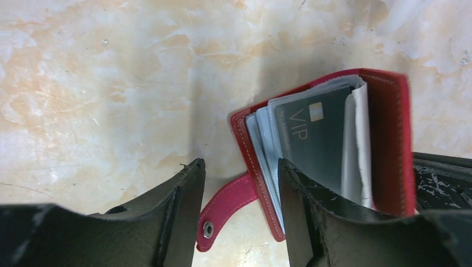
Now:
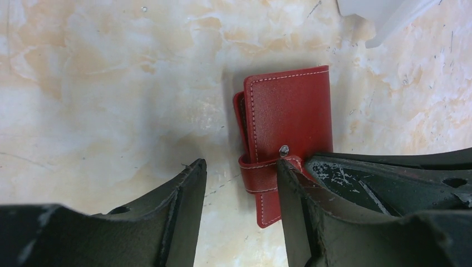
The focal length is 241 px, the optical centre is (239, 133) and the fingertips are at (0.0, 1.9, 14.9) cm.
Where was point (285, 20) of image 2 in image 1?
[268, 18]
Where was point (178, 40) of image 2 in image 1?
[144, 65]
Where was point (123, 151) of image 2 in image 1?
[108, 175]
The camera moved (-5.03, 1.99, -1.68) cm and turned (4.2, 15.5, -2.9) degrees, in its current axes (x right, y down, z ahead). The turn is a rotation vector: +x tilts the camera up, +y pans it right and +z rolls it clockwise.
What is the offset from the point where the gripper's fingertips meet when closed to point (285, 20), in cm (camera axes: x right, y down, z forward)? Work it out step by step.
In image 1: (268, 18)
Lens distortion: small
With the camera's turn undone = (268, 18) rotated by (-4.2, -15.5, 2.9) degrees = (208, 39)
Parallax in x = 208 - 285 = -77 px
Pixels from centre = 208 - 239 = -31 px
Depth = (focal length × move right - pixels from centre × move ahead) / parallax = (241 × (-5.03) - (-31) × (-1.68)) / (-77) = (-1212.23 - 52.08) / (-77) = -1264.31 / (-77) = 16.4 cm
Right of the camera = (x - centre x) × depth / focal length = (285 - 239) × 16.4 / 241 = 3.1 cm
Down from the camera = (y - centre y) × depth / focal length = (20 - 133) × 16.4 / 241 = -7.7 cm
From the fingertips = (right, down, depth) - fingertips = (3.1, -7.7, 16.4) - (0.0, 1.9, 14.9) = (3.1, -9.6, 1.5) cm
Is that point where the fingertips would close? no
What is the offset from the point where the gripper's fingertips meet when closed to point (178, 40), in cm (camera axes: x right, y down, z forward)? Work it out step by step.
In image 1: (144, 65)
Lens distortion: small
With the camera's turn undone = (144, 65) rotated by (-4.2, -15.5, 2.9) degrees = (64, 67)
Parallax in x = 64 - 178 = -114 px
Pixels from centre = 64 - 239 = -175 px
Depth = (focal length × move right - pixels from centre × move ahead) / parallax = (241 × (-5.03) - (-175) × (-1.68)) / (-114) = (-1212.23 - 294) / (-114) = -1506.23 / (-114) = 13.2 cm
Right of the camera = (x - centre x) × depth / focal length = (178 - 239) × 13.2 / 241 = -3.3 cm
Down from the camera = (y - centre y) × depth / focal length = (40 - 133) × 13.2 / 241 = -5.1 cm
From the fingertips = (right, down, depth) - fingertips = (-3.3, -5.1, 13.2) - (0.0, 1.9, 14.9) = (-3.3, -7.0, -1.7) cm
Is that point where the fingertips would close? no
